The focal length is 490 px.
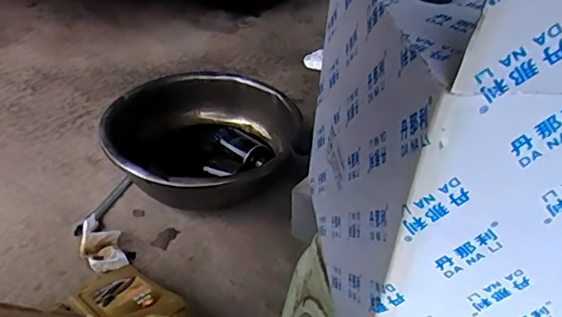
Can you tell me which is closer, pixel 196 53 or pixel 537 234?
pixel 537 234

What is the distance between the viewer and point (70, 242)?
0.867 meters

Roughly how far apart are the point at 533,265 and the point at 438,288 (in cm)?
4.9

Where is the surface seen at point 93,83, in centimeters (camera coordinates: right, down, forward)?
(-50.0, -19.9, 129.4)

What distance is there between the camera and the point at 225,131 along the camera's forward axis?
1036 mm

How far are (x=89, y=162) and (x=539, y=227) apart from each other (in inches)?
38.04

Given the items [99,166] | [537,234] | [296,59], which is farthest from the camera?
[296,59]

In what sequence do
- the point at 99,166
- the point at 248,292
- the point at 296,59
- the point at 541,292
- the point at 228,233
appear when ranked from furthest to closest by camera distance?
1. the point at 296,59
2. the point at 99,166
3. the point at 228,233
4. the point at 248,292
5. the point at 541,292

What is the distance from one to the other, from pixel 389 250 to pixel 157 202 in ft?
2.409

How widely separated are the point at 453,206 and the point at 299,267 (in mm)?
327

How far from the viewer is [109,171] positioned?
101.7 centimetres

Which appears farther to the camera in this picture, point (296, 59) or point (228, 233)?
point (296, 59)

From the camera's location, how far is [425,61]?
212 mm

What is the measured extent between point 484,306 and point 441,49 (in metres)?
0.149

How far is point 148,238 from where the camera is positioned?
88.6cm

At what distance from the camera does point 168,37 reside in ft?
5.034

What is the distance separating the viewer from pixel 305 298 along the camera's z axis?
20.34 inches

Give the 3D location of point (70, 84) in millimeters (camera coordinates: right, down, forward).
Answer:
(-556, -195, 1282)

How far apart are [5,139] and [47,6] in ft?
2.618

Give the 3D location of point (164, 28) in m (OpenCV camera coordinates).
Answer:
(-0.387, -0.431, 1.610)

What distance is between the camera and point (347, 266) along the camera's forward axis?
348 millimetres

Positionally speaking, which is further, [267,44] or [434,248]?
[267,44]

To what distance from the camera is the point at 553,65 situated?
174 mm
